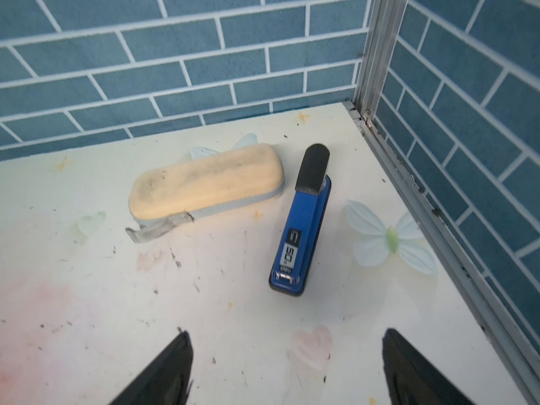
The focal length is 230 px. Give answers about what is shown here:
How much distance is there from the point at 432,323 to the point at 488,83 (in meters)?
0.24

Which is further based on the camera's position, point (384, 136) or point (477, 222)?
point (384, 136)

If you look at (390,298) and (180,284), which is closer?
(390,298)

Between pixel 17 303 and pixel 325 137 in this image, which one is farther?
pixel 325 137

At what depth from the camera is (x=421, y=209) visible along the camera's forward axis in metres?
0.32

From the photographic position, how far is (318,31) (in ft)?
1.13

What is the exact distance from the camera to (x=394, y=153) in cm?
40.3

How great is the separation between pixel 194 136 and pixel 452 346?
42.1 centimetres

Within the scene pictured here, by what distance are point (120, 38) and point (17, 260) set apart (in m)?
0.29

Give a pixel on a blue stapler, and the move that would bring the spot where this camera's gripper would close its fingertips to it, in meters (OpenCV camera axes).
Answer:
(304, 228), offset (0.031, -0.029, 0.136)

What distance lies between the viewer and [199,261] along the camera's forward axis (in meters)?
0.26

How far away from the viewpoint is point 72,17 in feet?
1.00

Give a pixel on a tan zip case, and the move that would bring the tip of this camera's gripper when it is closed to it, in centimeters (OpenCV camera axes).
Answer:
[207, 182], offset (-7.8, -7.4, 17.7)

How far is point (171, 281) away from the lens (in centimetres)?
25.2

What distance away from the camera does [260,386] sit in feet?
0.63

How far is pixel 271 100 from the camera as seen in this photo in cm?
41.0

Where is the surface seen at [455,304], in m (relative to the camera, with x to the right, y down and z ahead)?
(0.187, 0.096, 0.217)

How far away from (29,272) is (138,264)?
124 millimetres

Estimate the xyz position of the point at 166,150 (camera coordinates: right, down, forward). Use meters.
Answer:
(-0.166, -0.078, 0.382)
